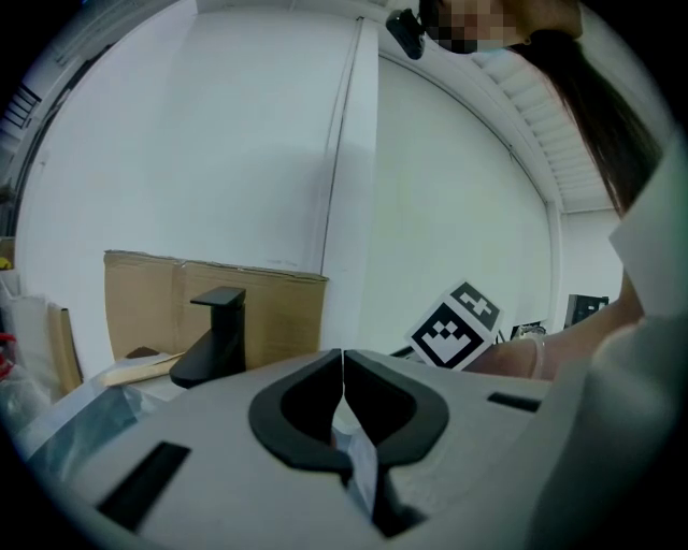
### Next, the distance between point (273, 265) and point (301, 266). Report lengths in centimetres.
6.2 centimetres.

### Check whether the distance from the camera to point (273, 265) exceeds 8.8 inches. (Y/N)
Y.

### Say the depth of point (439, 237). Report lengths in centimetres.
71.9 centimetres.

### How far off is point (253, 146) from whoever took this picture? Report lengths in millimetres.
315 millimetres.

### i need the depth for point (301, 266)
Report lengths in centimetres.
35.6 centimetres.

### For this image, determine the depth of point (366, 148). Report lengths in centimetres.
36.7 centimetres.

